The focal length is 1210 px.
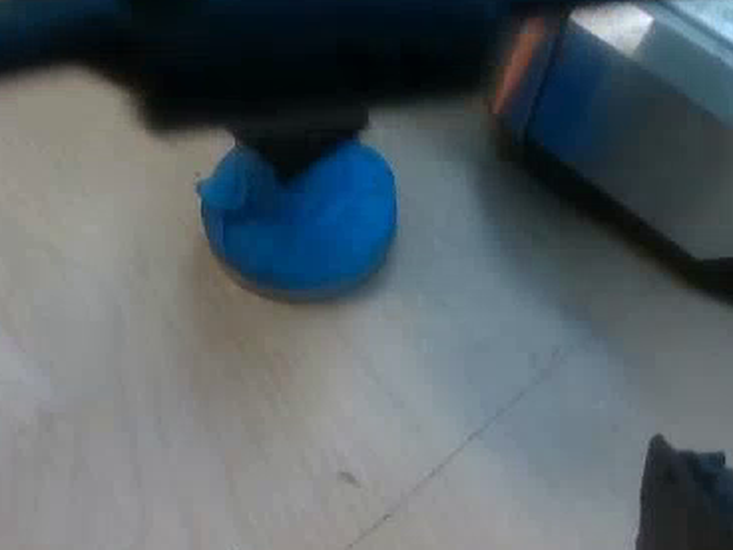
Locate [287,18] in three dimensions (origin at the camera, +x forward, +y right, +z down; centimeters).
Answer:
(14.5, -0.9, -3.0)

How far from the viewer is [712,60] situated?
0.909 feet

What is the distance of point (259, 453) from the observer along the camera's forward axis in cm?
28.5

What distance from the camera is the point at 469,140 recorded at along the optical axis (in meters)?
0.341

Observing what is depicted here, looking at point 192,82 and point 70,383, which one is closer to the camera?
point 192,82

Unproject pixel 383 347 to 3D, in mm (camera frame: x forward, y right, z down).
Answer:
(302, 4, 18)

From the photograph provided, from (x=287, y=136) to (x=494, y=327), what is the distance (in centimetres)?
9.5

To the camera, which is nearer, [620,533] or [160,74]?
[160,74]

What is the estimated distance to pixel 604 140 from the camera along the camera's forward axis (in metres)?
0.297

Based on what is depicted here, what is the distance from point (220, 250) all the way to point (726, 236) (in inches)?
4.74

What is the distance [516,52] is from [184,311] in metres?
0.106

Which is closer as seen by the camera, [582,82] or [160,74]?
[160,74]

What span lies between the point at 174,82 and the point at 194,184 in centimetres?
18.9

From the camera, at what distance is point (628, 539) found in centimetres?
27.1

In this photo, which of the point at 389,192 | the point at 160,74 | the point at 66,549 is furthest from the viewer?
the point at 389,192

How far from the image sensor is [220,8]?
0.143m

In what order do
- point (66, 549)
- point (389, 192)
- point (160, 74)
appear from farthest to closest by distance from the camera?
point (389, 192) → point (66, 549) → point (160, 74)

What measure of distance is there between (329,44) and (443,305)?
0.167 m

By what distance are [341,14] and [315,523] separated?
0.509 ft

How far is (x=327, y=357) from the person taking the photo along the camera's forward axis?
30.0 centimetres

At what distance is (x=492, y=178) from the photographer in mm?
333

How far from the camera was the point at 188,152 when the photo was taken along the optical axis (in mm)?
342

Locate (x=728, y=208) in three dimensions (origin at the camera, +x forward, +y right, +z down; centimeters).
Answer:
(27.9, 8.0, -1.5)
